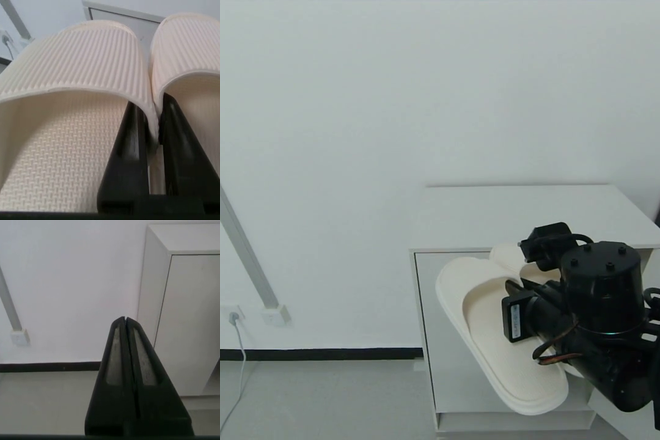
Is point (66, 23) or is point (34, 35) the farther one from the camera?
A) point (34, 35)
B) point (66, 23)
Answer: A)
Can you tell how far point (2, 60) is from the camera?
A) 208.0 cm
B) 98.7 cm
C) 46.8 cm
Answer: B)
What's the distance to point (26, 41) from the camera position?
A) 79.7 cm
B) 313.5 cm
C) 198.6 cm
D) 125.8 cm
Answer: A)
How far does point (34, 35) sit from point (2, 60)?
A) 32.7 cm
B) 20.5 cm
Answer: A)
